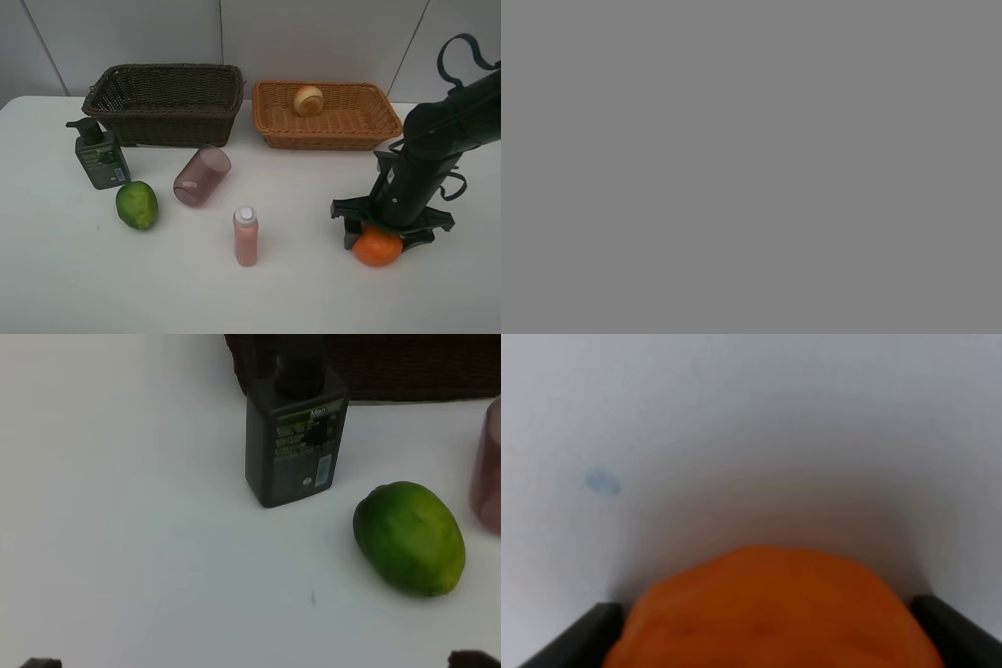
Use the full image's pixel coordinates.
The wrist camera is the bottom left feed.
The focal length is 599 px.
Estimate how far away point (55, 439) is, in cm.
45.0
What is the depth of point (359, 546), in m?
0.36
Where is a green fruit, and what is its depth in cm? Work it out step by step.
Location: (409, 539)
Edges: (372, 490), (451, 590)
Span in pixels = √((451 − 372)² + (590 − 490)²) = 127 px
Real span ≈ 7.2 cm
Distance from the camera = focal length × real span / span in pixels = 599 × 7.2 / 127 = 34.0 cm
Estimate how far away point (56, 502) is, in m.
0.41
